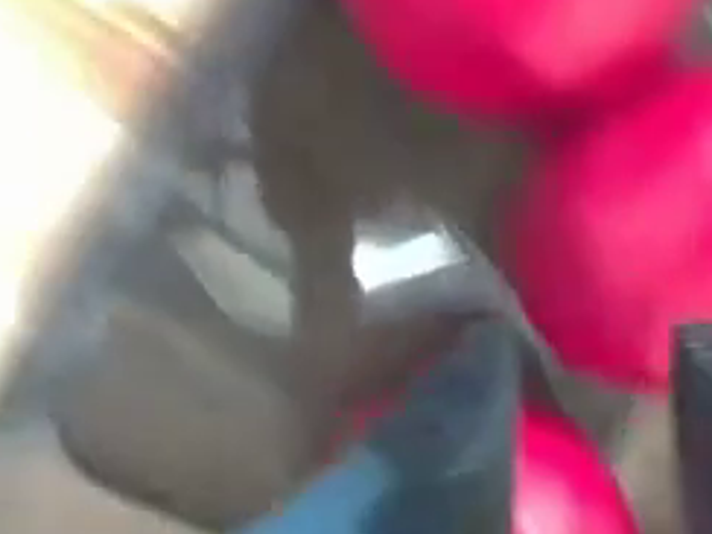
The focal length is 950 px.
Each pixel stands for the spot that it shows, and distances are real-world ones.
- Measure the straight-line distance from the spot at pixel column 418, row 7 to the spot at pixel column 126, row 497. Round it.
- 14 cm
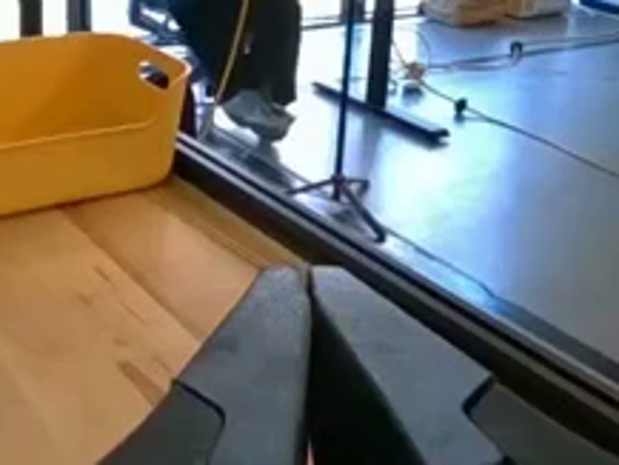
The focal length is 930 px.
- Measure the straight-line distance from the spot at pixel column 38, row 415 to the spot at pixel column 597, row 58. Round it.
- 448 cm
